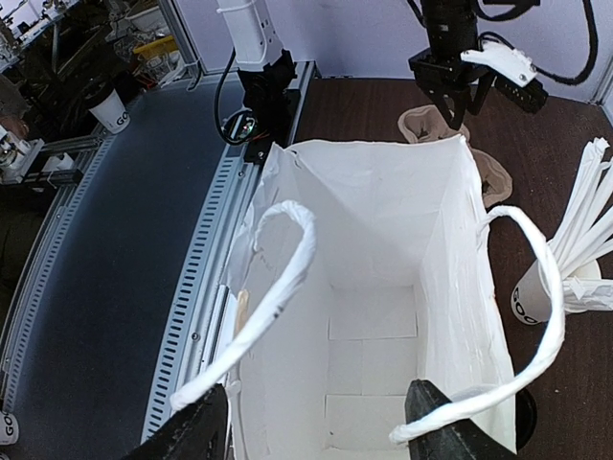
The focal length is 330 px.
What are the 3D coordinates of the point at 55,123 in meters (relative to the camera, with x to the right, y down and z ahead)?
(-2.423, -0.987, 2.300)

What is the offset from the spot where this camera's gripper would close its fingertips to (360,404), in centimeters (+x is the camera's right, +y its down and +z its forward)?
(5.6, 15.4, 25.0)

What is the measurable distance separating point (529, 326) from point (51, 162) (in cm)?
110.1

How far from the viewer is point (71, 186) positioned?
620 mm

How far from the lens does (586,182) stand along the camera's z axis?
22.9cm

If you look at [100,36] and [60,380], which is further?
[100,36]

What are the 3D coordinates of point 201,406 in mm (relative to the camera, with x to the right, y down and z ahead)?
(-30, 49, 76)

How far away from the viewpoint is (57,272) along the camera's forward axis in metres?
0.503

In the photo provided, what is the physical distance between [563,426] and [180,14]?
3.346ft

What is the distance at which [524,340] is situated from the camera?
341mm

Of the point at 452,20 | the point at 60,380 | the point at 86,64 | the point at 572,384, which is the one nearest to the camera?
the point at 452,20

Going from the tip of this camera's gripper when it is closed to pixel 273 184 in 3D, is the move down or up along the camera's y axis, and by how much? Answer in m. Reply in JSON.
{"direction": "up", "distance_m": 0.081}

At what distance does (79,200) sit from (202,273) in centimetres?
39.3

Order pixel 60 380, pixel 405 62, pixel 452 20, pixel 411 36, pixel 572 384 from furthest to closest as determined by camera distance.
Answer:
1. pixel 405 62
2. pixel 411 36
3. pixel 60 380
4. pixel 572 384
5. pixel 452 20

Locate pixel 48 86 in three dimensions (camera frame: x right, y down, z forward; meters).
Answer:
(-2.694, -1.442, 2.350)

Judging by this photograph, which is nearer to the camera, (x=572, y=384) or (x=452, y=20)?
(x=452, y=20)

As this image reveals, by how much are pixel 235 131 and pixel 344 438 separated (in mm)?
544

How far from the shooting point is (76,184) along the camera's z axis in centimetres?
61.8

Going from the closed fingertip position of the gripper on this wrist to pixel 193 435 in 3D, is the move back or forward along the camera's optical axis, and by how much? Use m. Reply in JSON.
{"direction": "back", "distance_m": 0.025}

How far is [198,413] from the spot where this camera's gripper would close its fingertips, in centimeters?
3.7

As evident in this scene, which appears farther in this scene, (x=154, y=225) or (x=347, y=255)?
(x=154, y=225)

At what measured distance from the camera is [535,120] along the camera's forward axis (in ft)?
1.692

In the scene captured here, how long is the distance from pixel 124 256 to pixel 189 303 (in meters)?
0.168

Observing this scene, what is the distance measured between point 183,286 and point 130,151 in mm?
375

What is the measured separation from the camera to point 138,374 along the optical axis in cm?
39.1

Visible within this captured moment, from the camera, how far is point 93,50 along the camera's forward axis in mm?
2929

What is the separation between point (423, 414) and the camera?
0.078m
